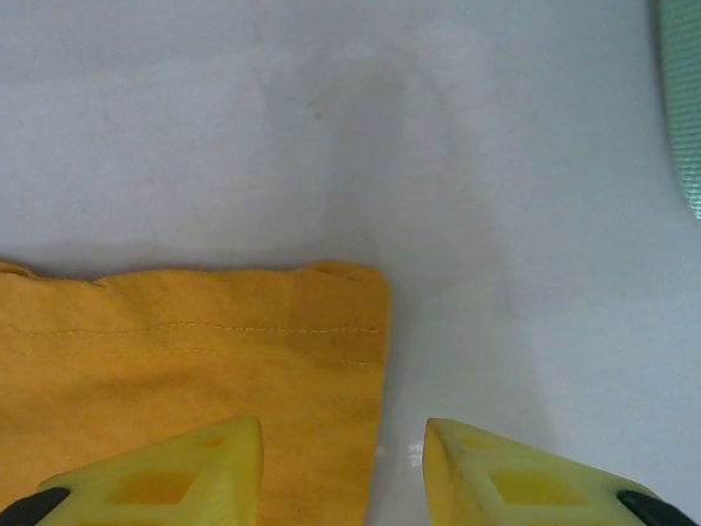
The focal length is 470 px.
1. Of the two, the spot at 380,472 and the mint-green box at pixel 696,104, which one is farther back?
the spot at 380,472
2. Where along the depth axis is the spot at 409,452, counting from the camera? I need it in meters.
0.123 m
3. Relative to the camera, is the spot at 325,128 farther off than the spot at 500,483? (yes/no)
yes
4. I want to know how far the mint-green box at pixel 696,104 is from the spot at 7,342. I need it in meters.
0.155 m
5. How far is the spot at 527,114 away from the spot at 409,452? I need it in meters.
0.087 m
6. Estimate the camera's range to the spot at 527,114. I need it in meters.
0.100 m
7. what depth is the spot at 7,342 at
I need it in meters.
0.108 m
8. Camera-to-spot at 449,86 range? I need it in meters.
0.098 m
